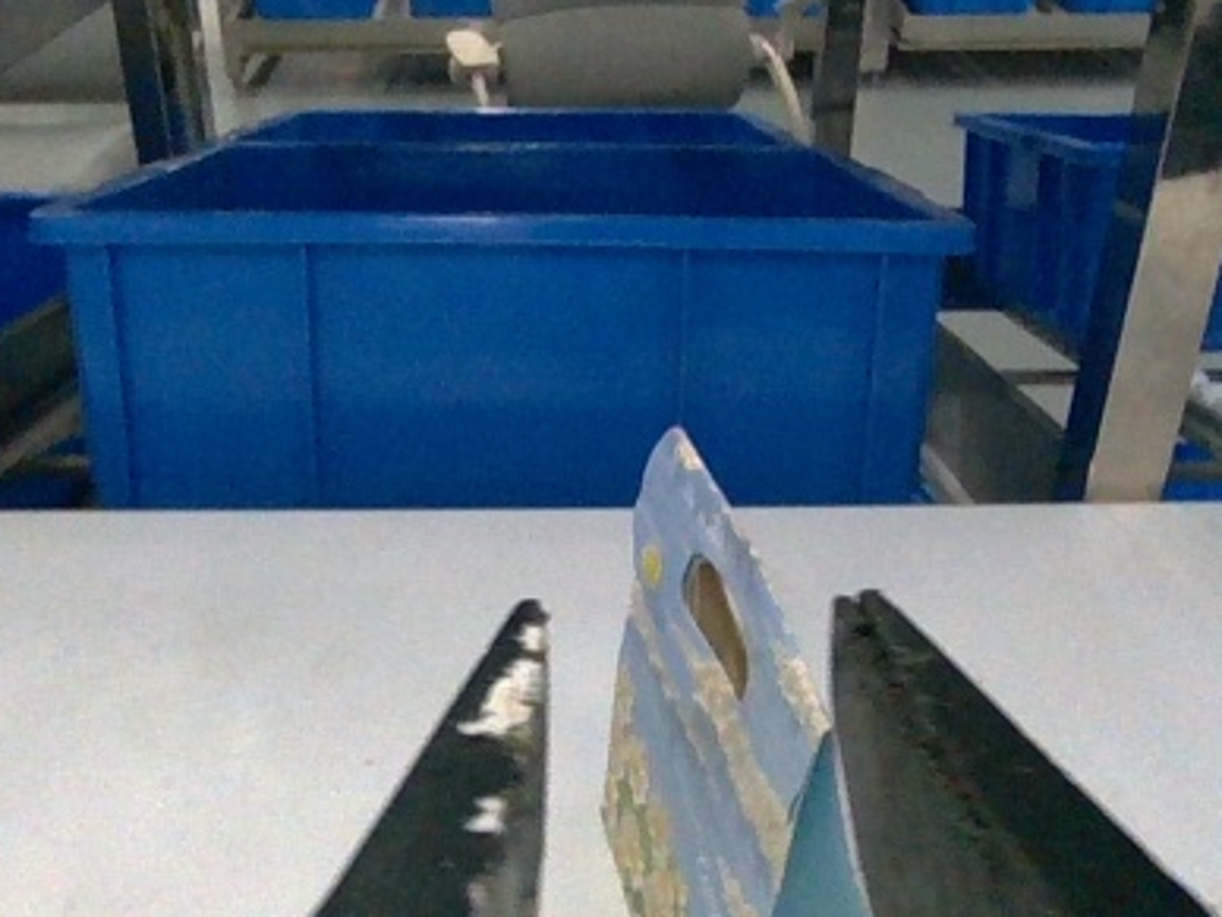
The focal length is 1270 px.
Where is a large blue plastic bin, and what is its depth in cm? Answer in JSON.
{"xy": [351, 329], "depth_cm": 64.7}
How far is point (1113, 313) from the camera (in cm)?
57.4
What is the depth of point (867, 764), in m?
0.104
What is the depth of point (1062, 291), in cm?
105.4
